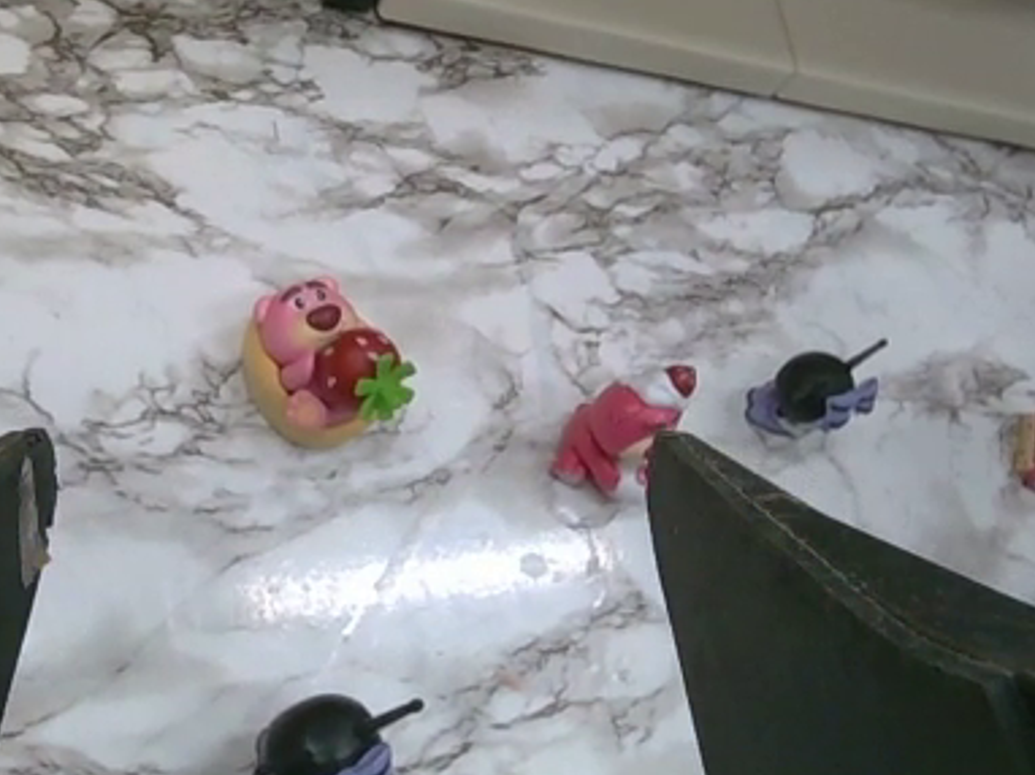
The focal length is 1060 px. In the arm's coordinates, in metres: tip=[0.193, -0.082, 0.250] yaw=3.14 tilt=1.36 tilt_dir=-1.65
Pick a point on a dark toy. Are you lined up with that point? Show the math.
Dark toy: at (814, 394)
Spot straight below the gripper: (131, 693)
Gap right in the picture ≈ 0.264 m
Gap up in the picture ≈ 0.124 m
Picture right, in the arm's axes = (cos(yaw), sin(yaw)) = (cos(3.14), sin(3.14)) = (-1.000, 0.002)
Picture up, in the arm's axes = (-sin(yaw), cos(yaw)) = (-0.002, -1.000)
Move = gap right × picture right + gap up × picture up = 0.264 × (-1.000, 0.002) + 0.124 × (-0.002, -1.000) = (-0.264, -0.123) m
Target = tip + move = (0.193, -0.082) + (-0.264, -0.123) = (-0.071, -0.205) m
Distance to move = √((-0.264)² + (-0.123)²) = 0.291 m
Lined up (within 0.02 m)? 0.291 ≥ 0.02, so no
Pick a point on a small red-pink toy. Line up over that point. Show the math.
Small red-pink toy: at (610, 432)
Spot straight below the gripper: (131, 693)
Gap right in the picture ≈ 0.166 m
Gap up in the picture ≈ 0.097 m
Picture right, in the arm's axes = (cos(yaw), sin(yaw)) = (cos(3.14), sin(3.14)) = (-1.000, 0.002)
Picture up, in the arm's axes = (-sin(yaw), cos(yaw)) = (-0.002, -1.000)
Move = gap right × picture right + gap up × picture up = 0.166 × (-1.000, 0.002) + 0.097 × (-0.002, -1.000) = (-0.166, -0.097) m
Target = tip + move = (0.193, -0.082) + (-0.166, -0.097) = (0.027, -0.179) m
Distance to move = √((-0.166)² + (-0.097)²) = 0.192 m
Lined up already (within 0.02 m)? 0.192 ≥ 0.02, so no
